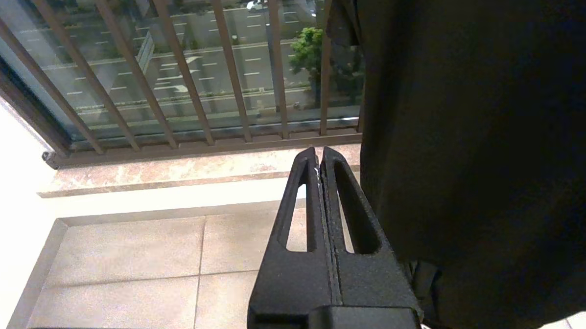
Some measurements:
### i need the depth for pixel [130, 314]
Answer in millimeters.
1053 millimeters

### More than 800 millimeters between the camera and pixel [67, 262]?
Yes

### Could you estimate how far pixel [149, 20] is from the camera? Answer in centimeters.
76.3 centimeters

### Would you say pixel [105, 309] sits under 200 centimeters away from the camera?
Yes

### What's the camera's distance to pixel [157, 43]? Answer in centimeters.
81.2 centimeters

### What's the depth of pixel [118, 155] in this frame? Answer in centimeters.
105.8 centimeters

